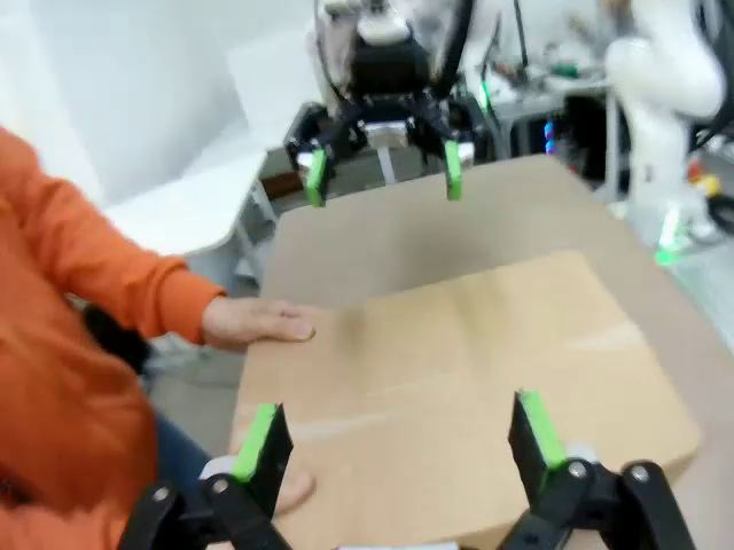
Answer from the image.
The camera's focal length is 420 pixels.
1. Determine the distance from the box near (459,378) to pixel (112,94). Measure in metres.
Approx. 1.91 m
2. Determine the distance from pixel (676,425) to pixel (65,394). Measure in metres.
Approx. 0.54 m
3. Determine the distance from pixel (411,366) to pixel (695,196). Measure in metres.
Approx. 0.72 m
